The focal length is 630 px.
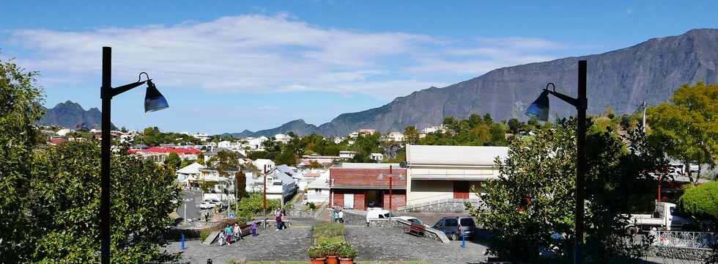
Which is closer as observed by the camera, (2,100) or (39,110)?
(2,100)

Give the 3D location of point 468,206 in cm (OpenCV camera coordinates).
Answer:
(304, 206, 1736)

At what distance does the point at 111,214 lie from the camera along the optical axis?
13.5 m

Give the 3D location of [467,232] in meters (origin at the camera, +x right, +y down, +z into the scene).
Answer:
(5.65, 5.23, 32.47)

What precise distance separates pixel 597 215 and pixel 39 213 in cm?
1211

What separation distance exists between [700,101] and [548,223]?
35.9 m

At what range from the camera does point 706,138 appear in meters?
44.3

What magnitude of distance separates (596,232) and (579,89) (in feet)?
17.7

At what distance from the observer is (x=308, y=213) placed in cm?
4991

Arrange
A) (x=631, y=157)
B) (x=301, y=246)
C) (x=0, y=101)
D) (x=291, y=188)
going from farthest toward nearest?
(x=291, y=188) > (x=301, y=246) > (x=0, y=101) > (x=631, y=157)

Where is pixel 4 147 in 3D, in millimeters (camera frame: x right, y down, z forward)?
(-6587, 279, 11625)

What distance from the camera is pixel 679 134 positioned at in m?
45.1

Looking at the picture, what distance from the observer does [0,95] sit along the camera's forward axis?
54.6 feet

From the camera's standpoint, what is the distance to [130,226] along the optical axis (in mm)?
13562

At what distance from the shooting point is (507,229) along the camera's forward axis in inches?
610

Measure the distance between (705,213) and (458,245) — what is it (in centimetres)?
1211

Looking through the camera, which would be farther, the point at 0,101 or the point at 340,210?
the point at 340,210

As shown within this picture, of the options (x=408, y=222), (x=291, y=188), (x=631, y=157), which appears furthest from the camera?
(x=291, y=188)

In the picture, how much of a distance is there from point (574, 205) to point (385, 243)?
16973 millimetres

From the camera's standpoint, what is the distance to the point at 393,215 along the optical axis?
4709cm

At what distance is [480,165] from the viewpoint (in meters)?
54.0

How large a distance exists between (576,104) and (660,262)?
19406mm

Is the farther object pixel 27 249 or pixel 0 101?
pixel 0 101
